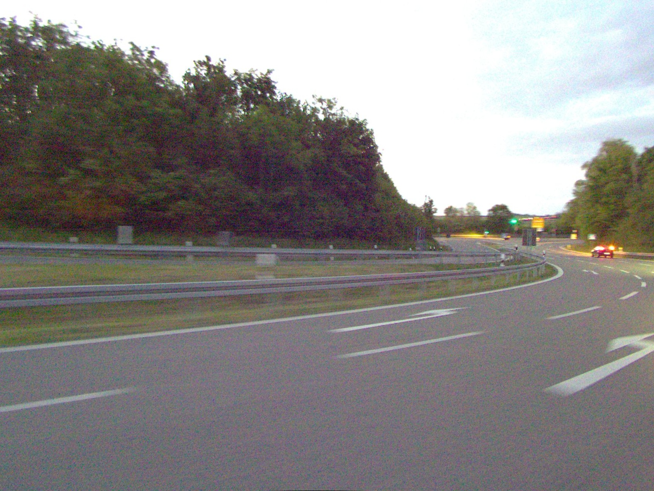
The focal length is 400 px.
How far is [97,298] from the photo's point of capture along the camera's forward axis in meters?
7.19

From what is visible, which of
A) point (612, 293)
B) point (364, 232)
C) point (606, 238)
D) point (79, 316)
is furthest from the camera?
point (606, 238)

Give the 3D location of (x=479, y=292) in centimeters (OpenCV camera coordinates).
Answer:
(555, 164, 1477)

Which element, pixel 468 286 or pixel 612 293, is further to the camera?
pixel 468 286

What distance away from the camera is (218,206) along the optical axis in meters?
26.1

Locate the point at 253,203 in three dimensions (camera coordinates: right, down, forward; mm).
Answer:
(-5116, -2761, 27875)

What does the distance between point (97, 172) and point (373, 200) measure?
74.1 feet

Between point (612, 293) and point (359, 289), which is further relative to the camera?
point (612, 293)

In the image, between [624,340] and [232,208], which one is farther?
[232,208]

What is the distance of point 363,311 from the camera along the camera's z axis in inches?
389

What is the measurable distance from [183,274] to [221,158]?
74.1 ft

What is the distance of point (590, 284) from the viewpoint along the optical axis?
18108mm

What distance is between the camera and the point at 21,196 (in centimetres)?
2234

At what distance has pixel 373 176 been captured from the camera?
120 ft

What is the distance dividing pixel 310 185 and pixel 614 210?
6149 cm

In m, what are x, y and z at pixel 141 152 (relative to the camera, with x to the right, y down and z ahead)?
(-11.09, -5.31, 23.88)

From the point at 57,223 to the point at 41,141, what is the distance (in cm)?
440

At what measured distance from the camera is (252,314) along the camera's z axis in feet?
30.4

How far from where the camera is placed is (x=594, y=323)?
8.53 m

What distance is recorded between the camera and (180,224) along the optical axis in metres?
25.8

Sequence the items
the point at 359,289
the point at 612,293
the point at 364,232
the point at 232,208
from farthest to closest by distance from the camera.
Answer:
the point at 364,232 > the point at 232,208 > the point at 612,293 > the point at 359,289

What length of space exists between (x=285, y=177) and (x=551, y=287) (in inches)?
906

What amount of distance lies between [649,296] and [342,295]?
10.4 meters
